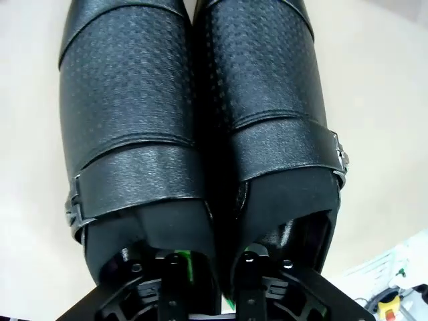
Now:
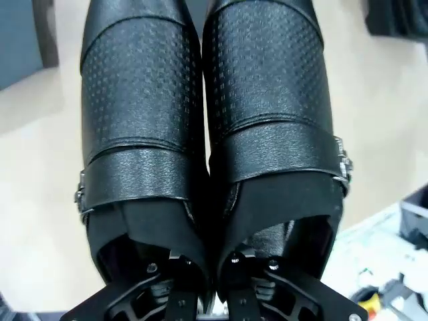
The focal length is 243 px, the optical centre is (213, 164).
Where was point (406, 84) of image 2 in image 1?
out of view
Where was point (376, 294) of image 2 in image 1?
[397, 296]
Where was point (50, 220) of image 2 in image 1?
[23, 187]
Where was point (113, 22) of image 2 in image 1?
moved
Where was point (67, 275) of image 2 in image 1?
[53, 281]
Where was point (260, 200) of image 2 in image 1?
moved
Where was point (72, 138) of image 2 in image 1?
hidden
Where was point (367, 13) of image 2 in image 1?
out of view
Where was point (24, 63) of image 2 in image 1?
out of view
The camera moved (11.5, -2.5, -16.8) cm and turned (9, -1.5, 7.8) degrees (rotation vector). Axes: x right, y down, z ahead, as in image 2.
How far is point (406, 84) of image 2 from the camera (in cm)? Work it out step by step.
In image 1: out of view, so can't triangulate
Depth ≈ 44.3 cm
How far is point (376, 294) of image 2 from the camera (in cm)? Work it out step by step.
In image 1: (397, 296)
Lens distortion: too large to triangulate
Depth ≈ 63.3 cm
